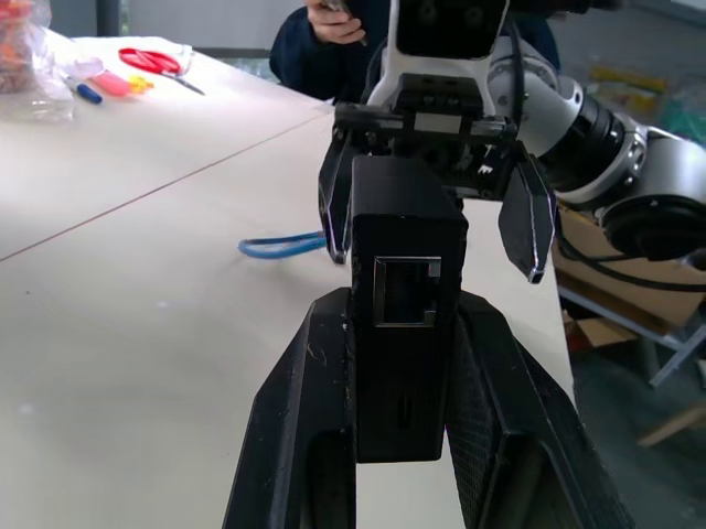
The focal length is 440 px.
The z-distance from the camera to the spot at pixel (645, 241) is 10.9 inches.
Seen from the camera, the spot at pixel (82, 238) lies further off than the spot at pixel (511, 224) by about 5.6 inches.
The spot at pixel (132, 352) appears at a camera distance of 9.3 inches.
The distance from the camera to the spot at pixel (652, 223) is 10.5 inches.
